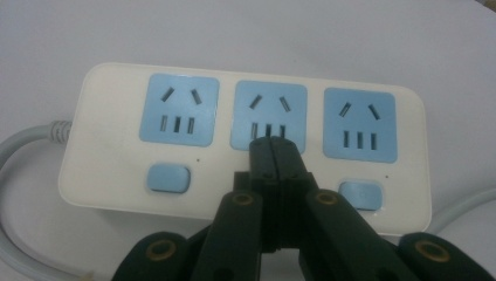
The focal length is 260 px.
The longest side of the blue button at (167, 178) is approximately 1.8 cm.
The blue button at (167, 178) is roughly 1.1 cm across.
The image puts the blue button at (167, 178) at a depth of 10.6 cm.
